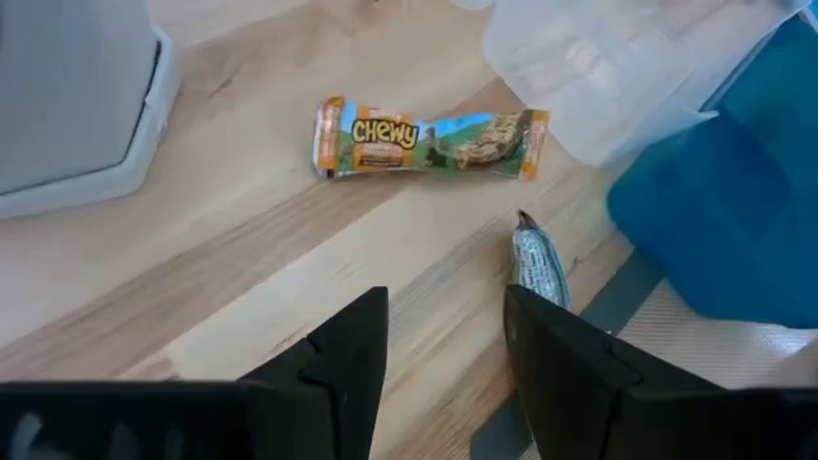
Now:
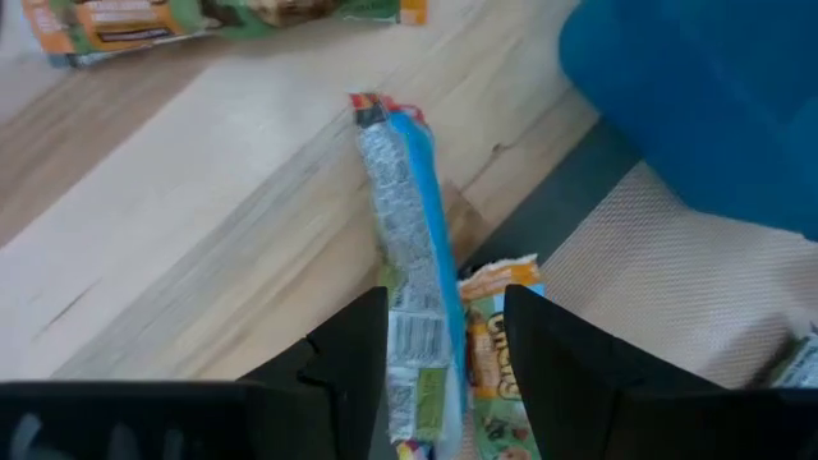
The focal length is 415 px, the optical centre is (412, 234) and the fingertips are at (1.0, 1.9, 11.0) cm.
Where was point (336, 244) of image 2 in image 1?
[477, 313]
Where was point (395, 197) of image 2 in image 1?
[539, 275]
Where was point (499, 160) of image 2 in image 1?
[577, 269]
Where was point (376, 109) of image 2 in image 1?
[527, 222]
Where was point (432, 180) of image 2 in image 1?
[556, 269]
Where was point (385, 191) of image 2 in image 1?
[532, 270]
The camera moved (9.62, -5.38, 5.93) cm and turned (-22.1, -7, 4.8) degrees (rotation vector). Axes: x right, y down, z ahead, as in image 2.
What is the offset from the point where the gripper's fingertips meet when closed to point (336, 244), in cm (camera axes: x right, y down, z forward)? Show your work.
Match in image 1: (477, 313)
Lens distortion: small
Corrected for the turn = (477, 313) rotated by (22.1, 7, -4.8) degrees = (531, 143)
Shift in x = 531 − 336 = 195 px
Pixels from centre = 531 − 412 = 119 px
Depth = (focal length × move right − pixels from centre × move ahead) / shift = (415 × 9.62 − 119 × 5.93) / 195 = (3992.3 − 705.67) / 195 = 3286.63 / 195 = 16.9 cm
Right of the camera = (x − centre x) × depth / focal length = (336 − 412) × 16.9 / 415 = -3.1 cm
Down from the camera = (y − centre y) × depth / focal length = (244 − 234) × 16.9 / 415 = 0.4 cm
From the fingertips = (right, down, depth) − fingertips = (-3.1, 0.4, 16.9) − (1.0, 1.9, 11.0) = (-4.1, -1.5, 5.9) cm
If I closed now, would that point be between the fingertips? no
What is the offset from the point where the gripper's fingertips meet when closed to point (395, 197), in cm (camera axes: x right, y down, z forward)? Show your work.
Match in image 1: (539, 275)
Lens distortion: small
Corrected for the turn = (539, 275) rotated by (22.1, 7, -4.8) degrees = (601, 95)
Shift in x = 601 − 395 = 206 px
Pixels from centre = 601 − 412 = 189 px
Depth = (focal length × move right − pixels from centre × move ahead) / shift = (415 × 9.62 − 189 × 5.93) / 206 = (3992.3 − 1120.77) / 206 = 2871.53 / 206 = 13.9 cm
Right of the camera = (x − centre x) × depth / focal length = (395 − 412) × 13.9 / 415 = -0.6 cm
Down from the camera = (y − centre y) × depth / focal length = (197 − 234) × 13.9 / 415 = -1.2 cm
From the fingertips = (right, down, depth) − fingertips = (-0.6, -1.2, 13.9) − (1.0, 1.9, 11.0) = (-1.6, -3.1, 2.9) cm
If I closed now, would that point be between the fingertips? no
